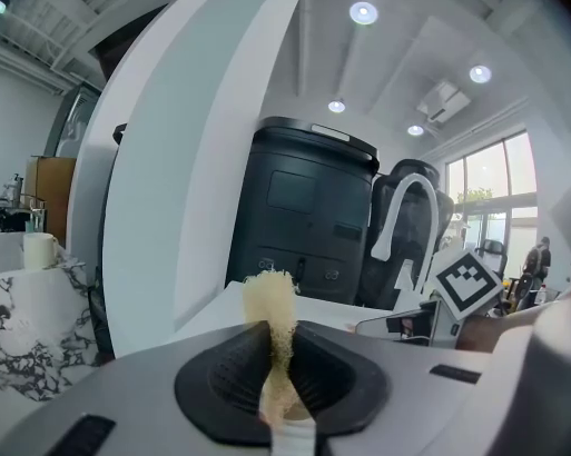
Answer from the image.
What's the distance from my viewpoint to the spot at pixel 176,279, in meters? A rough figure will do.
Around 0.23 meters
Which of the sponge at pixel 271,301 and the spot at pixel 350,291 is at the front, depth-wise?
The sponge at pixel 271,301
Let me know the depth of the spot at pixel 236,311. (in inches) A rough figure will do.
Around 12 inches
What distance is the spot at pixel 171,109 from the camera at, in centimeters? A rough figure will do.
Around 23 centimeters
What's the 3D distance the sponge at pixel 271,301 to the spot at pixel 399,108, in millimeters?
Around 7387 millimeters
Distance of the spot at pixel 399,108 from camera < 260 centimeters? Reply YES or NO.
NO
